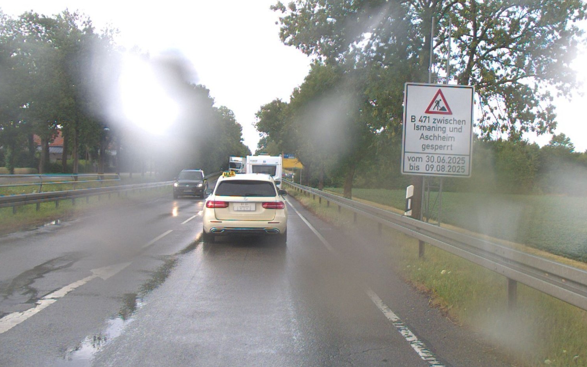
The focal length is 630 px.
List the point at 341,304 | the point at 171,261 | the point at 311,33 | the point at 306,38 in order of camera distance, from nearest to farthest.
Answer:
1. the point at 341,304
2. the point at 171,261
3. the point at 306,38
4. the point at 311,33

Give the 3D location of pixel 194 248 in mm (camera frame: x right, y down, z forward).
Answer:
(-1989, 1242, 12757)

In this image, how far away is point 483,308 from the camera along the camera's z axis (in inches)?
272

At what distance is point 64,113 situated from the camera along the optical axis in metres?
46.5

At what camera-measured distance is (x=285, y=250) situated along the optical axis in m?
12.6

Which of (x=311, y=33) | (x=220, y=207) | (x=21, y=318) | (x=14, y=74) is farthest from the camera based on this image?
(x=14, y=74)

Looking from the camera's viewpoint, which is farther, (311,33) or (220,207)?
(311,33)

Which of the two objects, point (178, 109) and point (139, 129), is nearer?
point (139, 129)

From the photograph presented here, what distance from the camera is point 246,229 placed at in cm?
1281

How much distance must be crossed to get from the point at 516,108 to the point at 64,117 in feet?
113

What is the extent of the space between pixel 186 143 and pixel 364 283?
64759 millimetres

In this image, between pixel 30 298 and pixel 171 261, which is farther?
pixel 171 261

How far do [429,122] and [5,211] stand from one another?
1359 centimetres

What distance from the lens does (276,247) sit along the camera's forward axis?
510 inches

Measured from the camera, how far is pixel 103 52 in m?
48.9

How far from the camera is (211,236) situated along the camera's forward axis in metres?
13.1

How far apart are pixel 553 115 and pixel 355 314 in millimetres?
21423

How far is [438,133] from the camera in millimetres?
17978

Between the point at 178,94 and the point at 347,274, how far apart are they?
63201 millimetres

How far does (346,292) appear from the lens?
26.7 feet

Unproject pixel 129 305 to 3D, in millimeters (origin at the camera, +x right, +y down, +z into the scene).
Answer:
(-1878, 1325, 7226)

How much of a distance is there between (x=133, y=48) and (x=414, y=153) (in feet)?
165

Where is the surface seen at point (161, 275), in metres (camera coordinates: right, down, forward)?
(-1.93, 1.28, 9.23)
